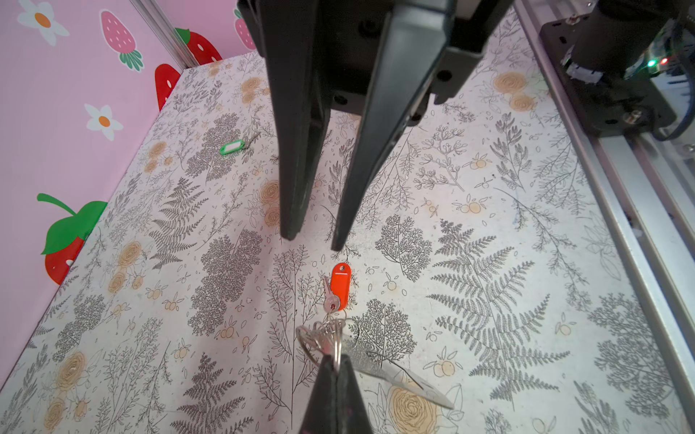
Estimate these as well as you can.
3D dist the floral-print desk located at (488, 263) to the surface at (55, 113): 688 mm
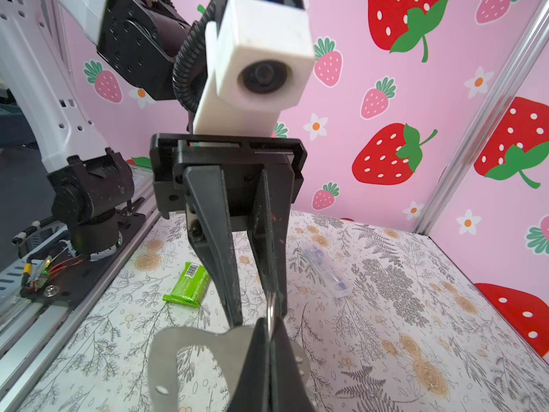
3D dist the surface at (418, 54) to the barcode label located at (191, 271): 648 mm
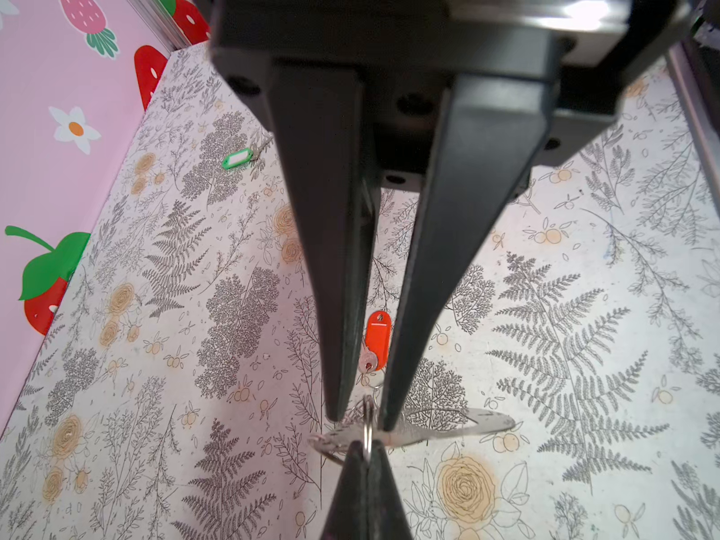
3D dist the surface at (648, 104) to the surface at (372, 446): 364 mm
